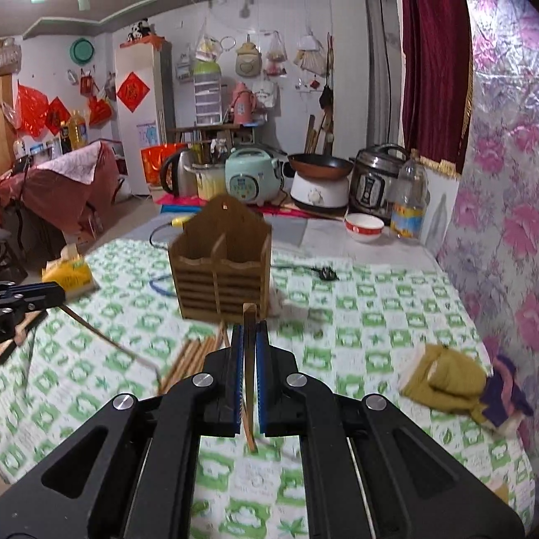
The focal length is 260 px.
* **width across the wooden utensil holder:** 14.9 centimeters.
* **the wooden utensil holder z-depth:** 37.1 centimeters.
* **farther item, the rice cooker @ (375, 167) vs the white bowl @ (364, 229):** The rice cooker.
* **depth at the bottle @ (410, 193):** 64.9 centimeters.
